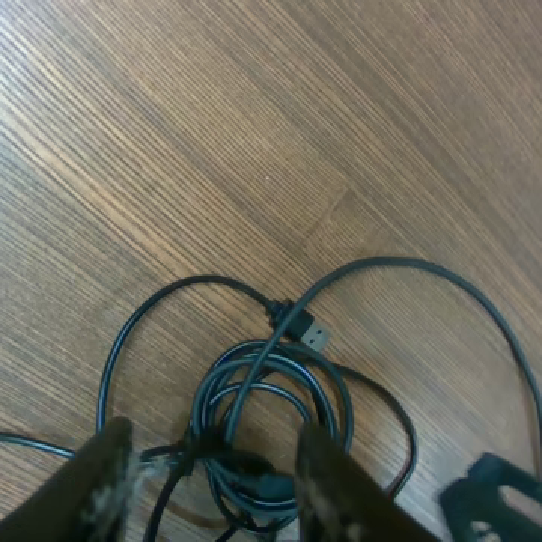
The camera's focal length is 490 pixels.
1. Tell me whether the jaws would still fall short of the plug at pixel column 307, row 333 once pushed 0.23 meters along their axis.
Nope
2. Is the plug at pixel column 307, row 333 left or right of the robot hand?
Right
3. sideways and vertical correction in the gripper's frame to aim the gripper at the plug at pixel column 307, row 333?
Right by 0.045 meters, down by 0.065 meters
